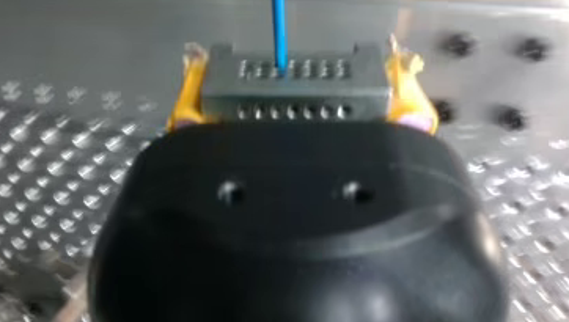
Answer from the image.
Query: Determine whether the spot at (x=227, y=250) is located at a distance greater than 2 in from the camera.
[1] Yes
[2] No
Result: 1
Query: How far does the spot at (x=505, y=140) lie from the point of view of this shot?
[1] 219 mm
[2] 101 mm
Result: 1
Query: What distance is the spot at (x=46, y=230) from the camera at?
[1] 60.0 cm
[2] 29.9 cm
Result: 2
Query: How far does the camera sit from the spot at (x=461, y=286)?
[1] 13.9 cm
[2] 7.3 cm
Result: 2
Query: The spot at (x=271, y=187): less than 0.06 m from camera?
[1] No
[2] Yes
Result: 1
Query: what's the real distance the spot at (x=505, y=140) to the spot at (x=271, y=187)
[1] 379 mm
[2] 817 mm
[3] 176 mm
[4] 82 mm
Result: 3
